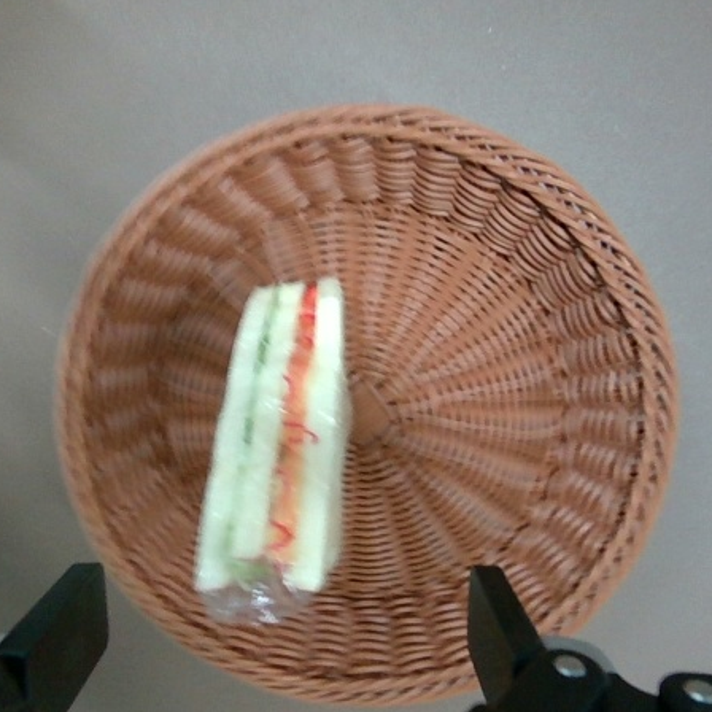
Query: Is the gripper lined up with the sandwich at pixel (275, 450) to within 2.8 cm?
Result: yep
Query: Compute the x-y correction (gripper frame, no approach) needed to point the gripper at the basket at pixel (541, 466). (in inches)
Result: right by 4.8 in, then down by 0.9 in
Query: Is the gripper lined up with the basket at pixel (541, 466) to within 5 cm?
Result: nope
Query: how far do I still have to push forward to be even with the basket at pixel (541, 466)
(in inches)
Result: ~6.5 in
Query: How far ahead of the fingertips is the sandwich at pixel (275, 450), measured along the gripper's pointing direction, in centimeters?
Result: ~9.4 cm
